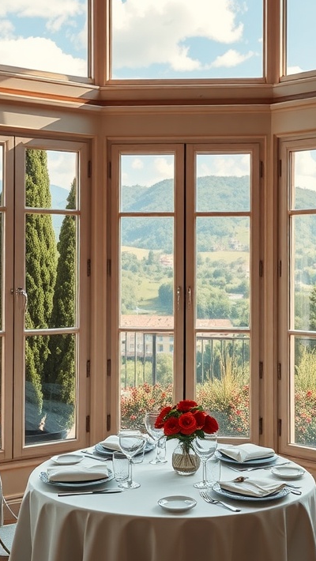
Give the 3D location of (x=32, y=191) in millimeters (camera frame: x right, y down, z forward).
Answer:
(-785, -557, 4525)

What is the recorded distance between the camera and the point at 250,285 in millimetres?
4610

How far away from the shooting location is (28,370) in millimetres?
4528

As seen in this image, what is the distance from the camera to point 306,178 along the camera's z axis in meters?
4.49

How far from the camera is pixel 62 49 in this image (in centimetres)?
468

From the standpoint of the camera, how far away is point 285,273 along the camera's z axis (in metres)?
4.55

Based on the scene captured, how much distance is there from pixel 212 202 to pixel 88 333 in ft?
3.87

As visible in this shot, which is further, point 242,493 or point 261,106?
point 261,106

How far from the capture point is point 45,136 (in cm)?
453

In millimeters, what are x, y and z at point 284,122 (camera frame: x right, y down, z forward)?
(794, -992, 4519)

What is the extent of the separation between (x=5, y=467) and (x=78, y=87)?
243 cm

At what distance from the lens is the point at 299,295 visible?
14.9ft

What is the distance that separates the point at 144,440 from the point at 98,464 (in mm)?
279

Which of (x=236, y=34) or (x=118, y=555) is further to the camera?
(x=236, y=34)

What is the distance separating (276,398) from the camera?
458 centimetres

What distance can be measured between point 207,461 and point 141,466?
374 millimetres

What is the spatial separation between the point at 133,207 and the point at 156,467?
7.13ft

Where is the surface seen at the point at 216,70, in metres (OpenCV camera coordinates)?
(0.38, -1.37, 4.70)

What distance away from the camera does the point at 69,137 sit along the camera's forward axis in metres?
4.62

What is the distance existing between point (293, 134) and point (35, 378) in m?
2.24

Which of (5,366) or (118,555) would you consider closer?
(118,555)
